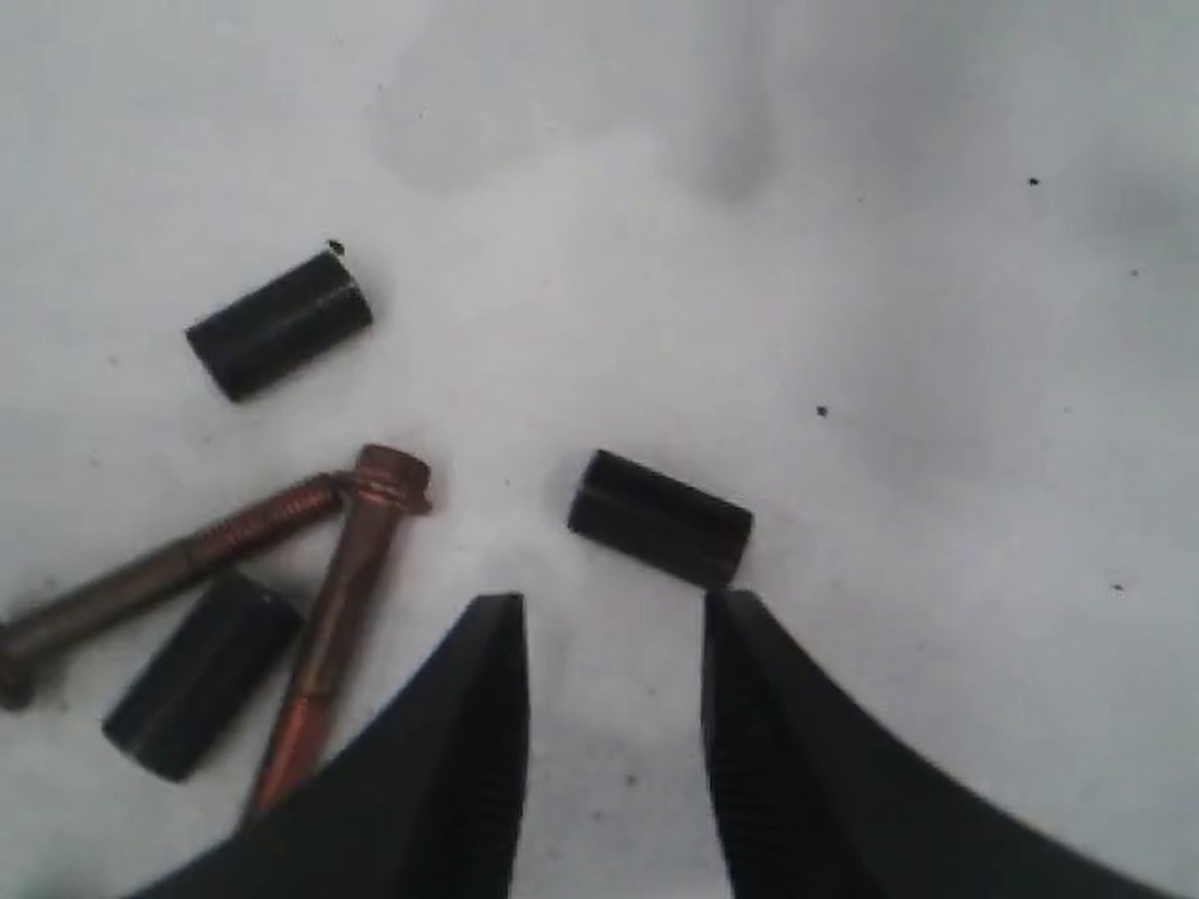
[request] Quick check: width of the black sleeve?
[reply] Roughly 17 millimetres
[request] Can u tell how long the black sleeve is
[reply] Roughly 34 millimetres
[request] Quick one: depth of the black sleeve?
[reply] Roughly 178 millimetres
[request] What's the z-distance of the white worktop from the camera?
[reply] Roughly 219 millimetres
